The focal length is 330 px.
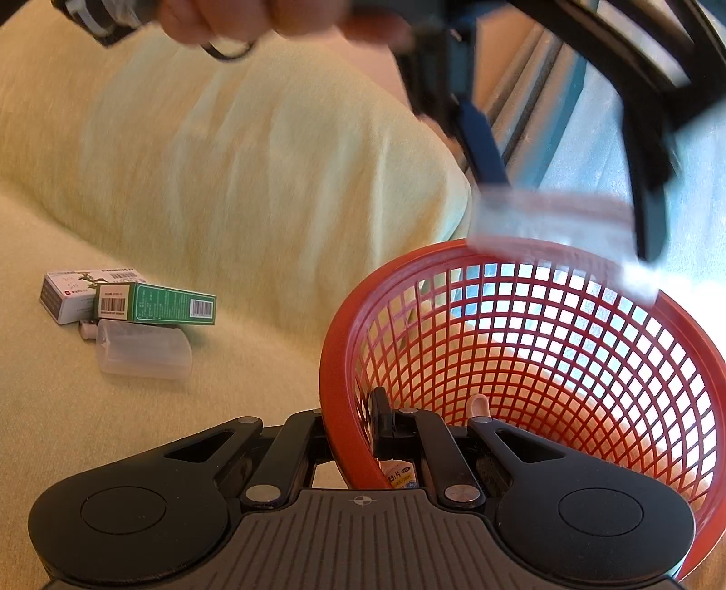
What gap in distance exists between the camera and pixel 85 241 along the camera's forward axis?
37.4cm

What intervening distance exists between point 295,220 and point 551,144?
0.712m

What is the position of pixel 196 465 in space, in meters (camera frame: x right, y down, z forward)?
(-0.036, 0.032, 0.062)

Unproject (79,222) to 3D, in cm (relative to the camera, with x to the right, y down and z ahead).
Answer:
(-42.5, -14.4, 36.5)

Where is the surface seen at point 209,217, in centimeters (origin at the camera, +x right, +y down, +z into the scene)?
(-22.2, -14.7, 44.6)

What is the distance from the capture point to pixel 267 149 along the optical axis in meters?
0.439

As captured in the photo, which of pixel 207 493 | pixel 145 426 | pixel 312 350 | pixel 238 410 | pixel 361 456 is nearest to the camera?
pixel 207 493

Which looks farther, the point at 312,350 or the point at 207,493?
the point at 312,350

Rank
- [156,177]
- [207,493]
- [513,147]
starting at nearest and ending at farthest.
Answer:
1. [207,493]
2. [156,177]
3. [513,147]

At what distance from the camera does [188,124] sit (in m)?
0.384

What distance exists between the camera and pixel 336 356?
4.36 inches

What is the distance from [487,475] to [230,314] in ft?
1.612

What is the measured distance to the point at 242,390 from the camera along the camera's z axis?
342mm

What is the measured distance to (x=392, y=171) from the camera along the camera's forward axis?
20.36 inches

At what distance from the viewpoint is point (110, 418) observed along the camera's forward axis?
0.187 metres

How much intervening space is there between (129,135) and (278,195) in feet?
0.851

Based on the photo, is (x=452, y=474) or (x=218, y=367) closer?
(x=452, y=474)

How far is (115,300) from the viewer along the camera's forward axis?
244mm

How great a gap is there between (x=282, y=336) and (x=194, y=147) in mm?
329

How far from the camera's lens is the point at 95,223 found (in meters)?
0.375

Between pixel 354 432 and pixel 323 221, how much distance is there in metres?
0.466

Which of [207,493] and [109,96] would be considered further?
[109,96]

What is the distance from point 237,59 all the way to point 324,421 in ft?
1.759
